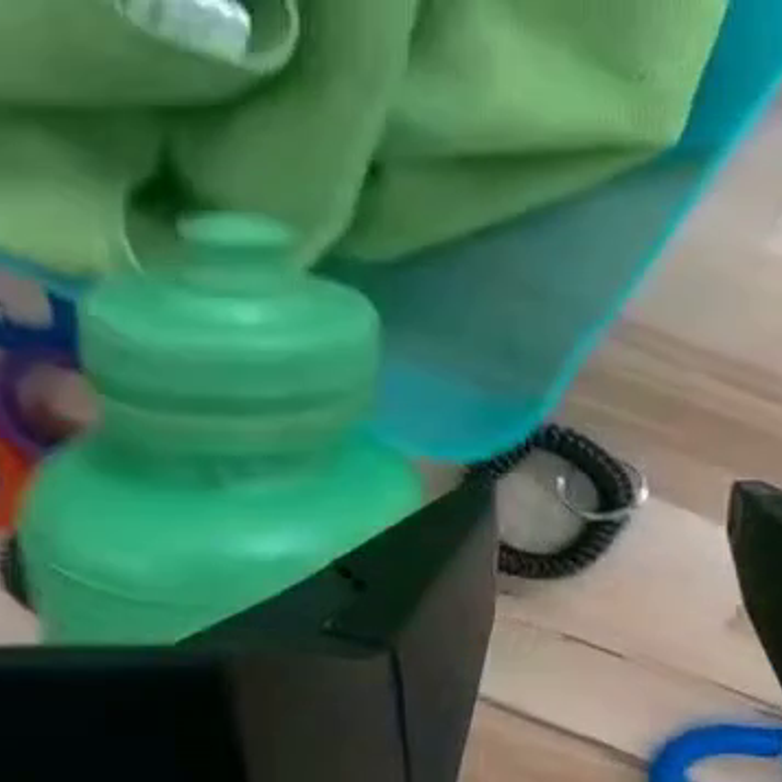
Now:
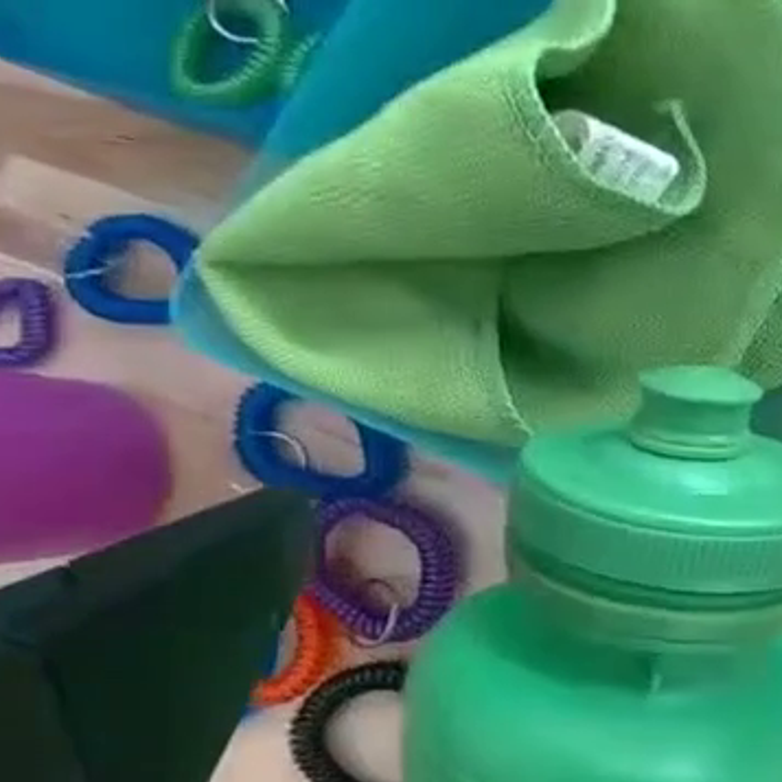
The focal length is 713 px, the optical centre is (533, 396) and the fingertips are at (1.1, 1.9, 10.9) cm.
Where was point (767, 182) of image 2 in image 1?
[361, 40]
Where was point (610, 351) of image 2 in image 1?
[243, 205]
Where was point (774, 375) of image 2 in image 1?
[410, 239]
